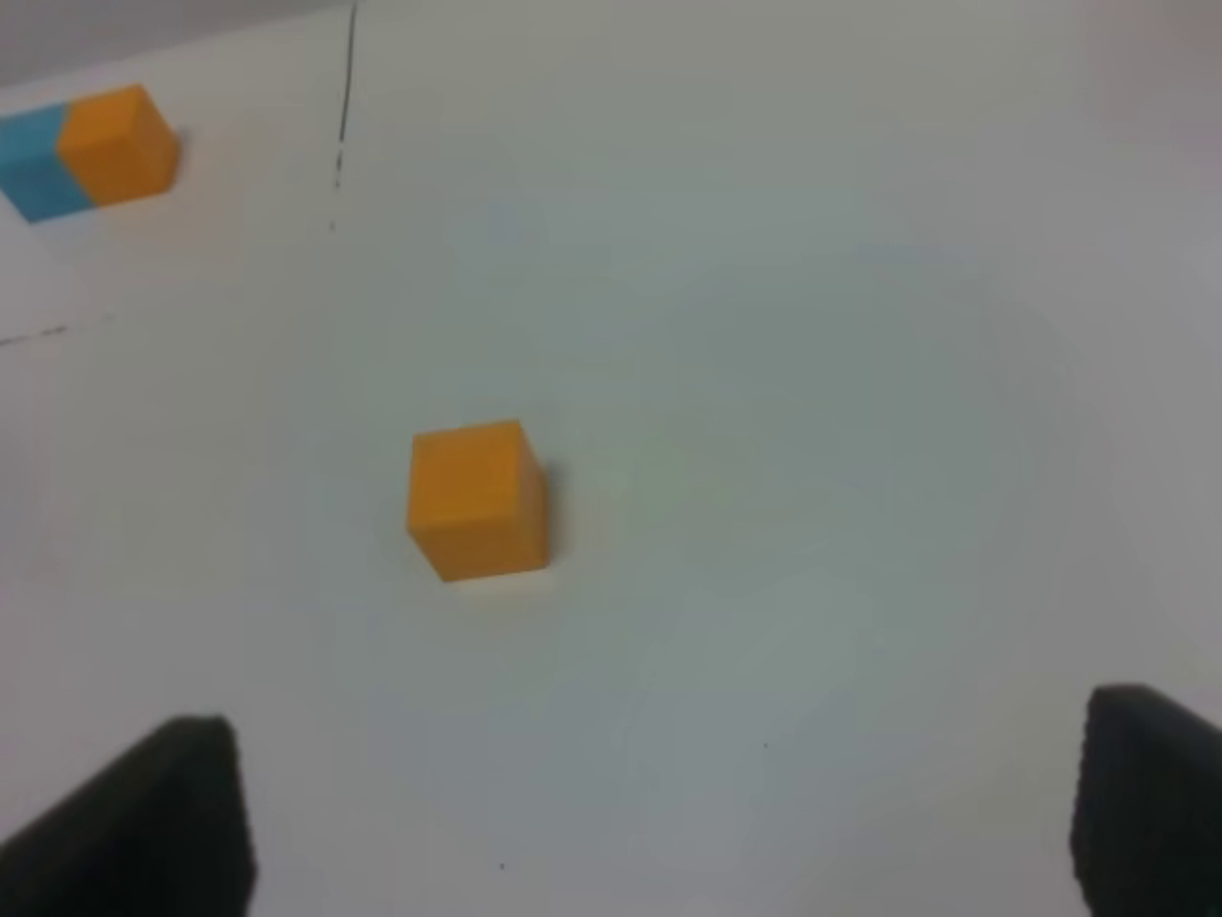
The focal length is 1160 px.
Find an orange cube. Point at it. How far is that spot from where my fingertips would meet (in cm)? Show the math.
Where the fingertips would meet: pixel (639, 749), depth: about 12.0 cm
Orange cube: pixel (478, 488), depth: about 34.9 cm
Ahead = object depth - fingertip depth = 34.9 - 12.0 = 22.9 cm
Right of the fingertips: about -4.4 cm
Down from the fingertips: about -2.1 cm
Straight-line distance = sqrt(ahead^2 + right^2 + down^2) = sqrt(22.9^2 + (-4.4)^2 + (-2.1)^2) = 23.4 cm
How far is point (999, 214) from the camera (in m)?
0.431
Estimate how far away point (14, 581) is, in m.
0.398
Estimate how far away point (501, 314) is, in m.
0.442
